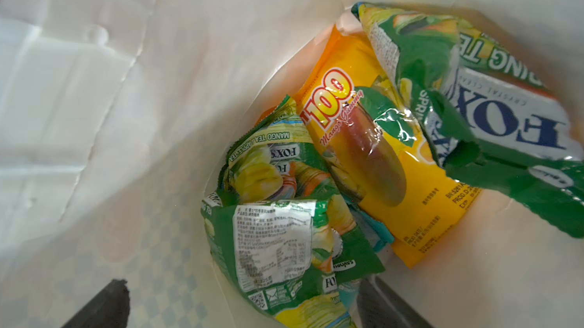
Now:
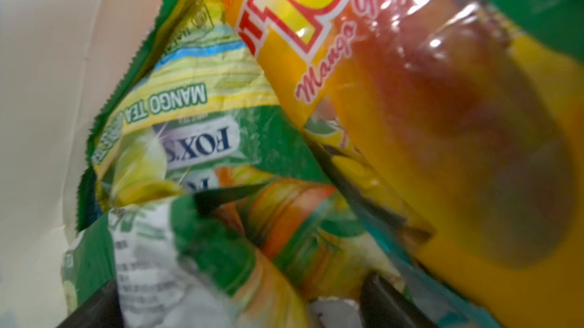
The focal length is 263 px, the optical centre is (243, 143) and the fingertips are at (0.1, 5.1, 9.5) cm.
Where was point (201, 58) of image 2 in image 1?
[288, 124]
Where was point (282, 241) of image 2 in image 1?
[310, 190]
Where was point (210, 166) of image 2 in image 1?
[287, 160]
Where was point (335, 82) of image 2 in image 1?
[334, 139]
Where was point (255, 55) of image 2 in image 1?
[306, 126]
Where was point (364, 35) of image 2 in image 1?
[344, 125]
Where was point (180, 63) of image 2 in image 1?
[281, 124]
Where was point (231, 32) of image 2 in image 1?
[298, 117]
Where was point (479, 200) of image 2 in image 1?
[379, 182]
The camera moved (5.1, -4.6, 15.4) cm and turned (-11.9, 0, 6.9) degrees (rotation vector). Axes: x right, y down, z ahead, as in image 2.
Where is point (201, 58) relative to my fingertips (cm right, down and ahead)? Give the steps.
Same point in image 1: (288, 124)
Lens distortion: small
With the camera's turn undone = (288, 124) rotated by (11.9, 0, -6.9) degrees = (284, 62)
Parallax in x = 284 - 201 = 83 px
Pixels from centre = 284 - 243 = 41 px
Depth = (focal length × move right - pixels from centre × move ahead) / parallax = (263 × 5.1 - 41 × 15.4) / 83 = (1341.3 - 631.4) / 83 = 709.9 / 83 = 8.6 cm
Right of the camera ≈ -1.4 cm
Down from the camera ≈ -2.6 cm
From the fingertips = (right, down, depth) - fingertips = (-1.4, -2.6, 8.6) - (0.1, 5.1, 9.5) = (-1.5, -7.7, -0.9) cm
Is that point where the fingertips would close? no
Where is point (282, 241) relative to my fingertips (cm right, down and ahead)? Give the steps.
Same point in image 1: (310, 190)
Lens distortion: small
With the camera's turn undone = (310, 190) rotated by (11.9, 0, -6.9) degrees = (311, 127)
Parallax in y = 127 - 241 = -114 px
Pixels from centre = 127 - 143 = -16 px
Depth = (focal length × move down - pixels from centre × move ahead) / parallax = (263 × (-4.6) - (-16) × 15.4) / (-114) = (-1209.8 - (-246.4)) / (-114) = -963.4 / (-114) = 8.5 cm
Right of the camera ≈ 1.2 cm
Down from the camera ≈ 3.0 cm
From the fingertips = (right, down, depth) - fingertips = (1.2, 3.0, 8.5) - (0.1, 5.1, 9.5) = (1.1, -2.1, -1.0) cm
Is that point where the fingertips would close? no
